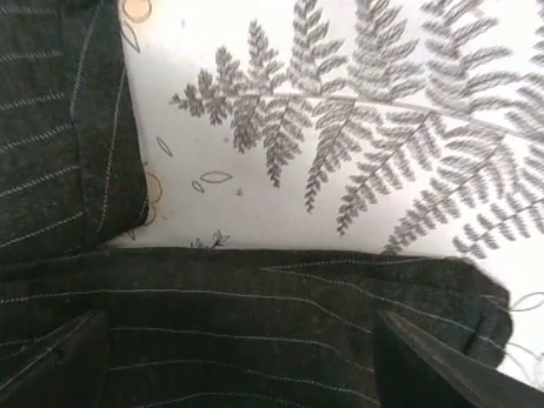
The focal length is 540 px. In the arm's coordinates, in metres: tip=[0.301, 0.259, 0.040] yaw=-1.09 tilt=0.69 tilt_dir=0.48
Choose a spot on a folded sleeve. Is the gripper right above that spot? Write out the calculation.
Folded sleeve: at (257, 388)
Where the gripper would land: (238, 318)
Offset right in the picture ≈ 0.006 m
Offset up in the picture ≈ -0.021 m
Picture right, in the arm's axes = (cos(yaw), sin(yaw)) = (cos(-1.09), sin(-1.09)) = (0.462, -0.887)
Picture up, in the arm's axes = (-sin(yaw), cos(yaw)) = (0.887, 0.462)
Move = offset right · picture right + offset up · picture up = 0.006 · (0.462, -0.887) + (-0.021) · (0.887, 0.462) = (-0.016, -0.015) m
New position = tip + move = (0.301, 0.259) + (-0.016, -0.015) = (0.285, 0.244) m
Distance to move = √((-0.016)² + (-0.015)²) = 0.022 m
Lined up (within 0.02 m)? 0.022 ≥ 0.02, so no
